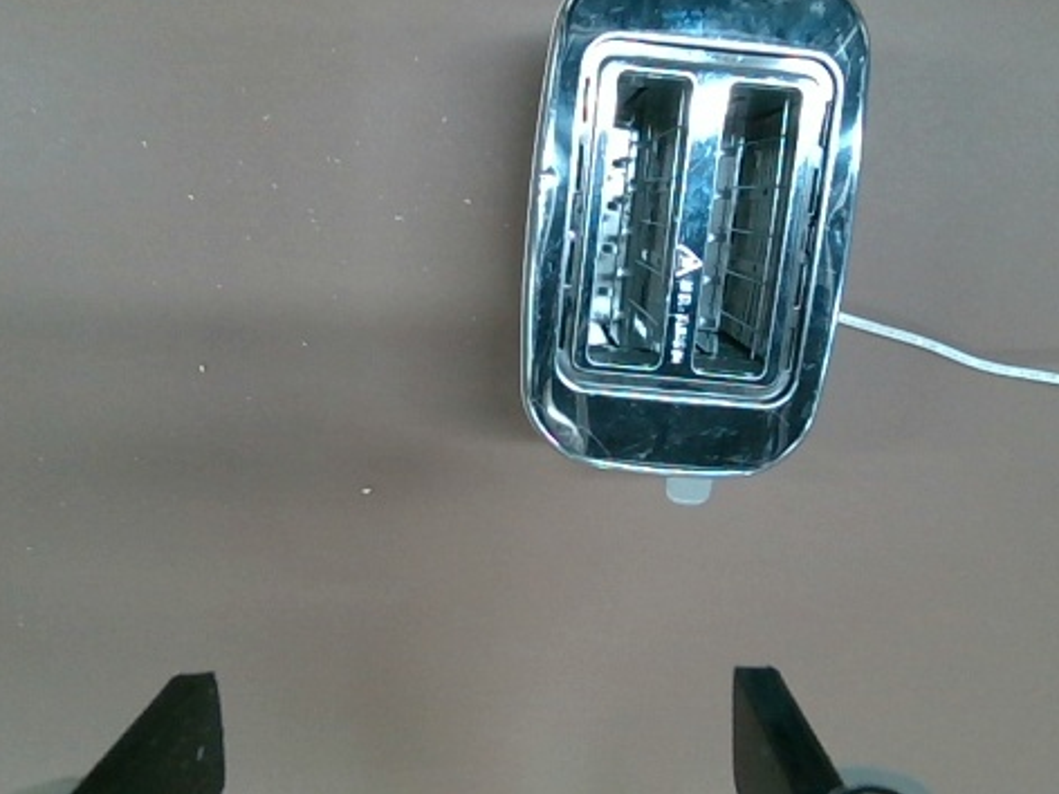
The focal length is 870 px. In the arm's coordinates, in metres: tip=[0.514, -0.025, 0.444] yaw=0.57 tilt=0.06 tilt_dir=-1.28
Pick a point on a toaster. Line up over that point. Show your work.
Toaster: at (701, 229)
Going straight down, the gripper lands at: (517, 389)
Offset right in the image ≈ 0.090 m
Offset up in the image ≈ 0.079 m
Image right, in the arm's axes = (cos(yaw), sin(yaw)) = (cos(0.57), sin(0.57)) = (0.842, 0.540)
Image up, in the arm's axes = (-sin(yaw), cos(yaw)) = (-0.540, 0.842)
Move = offset right × image right + offset up × image up = 0.090 × (0.842, 0.540) + 0.079 × (-0.540, 0.842) = (0.033, 0.115) m
Target = tip + move = (0.514, -0.025) + (0.033, 0.115) = (0.547, 0.090) m
Distance to move = √(0.033² + 0.115²) = 0.120 m
Lined up before moving (within 0.02 m)? 0.120 ≥ 0.02, so no
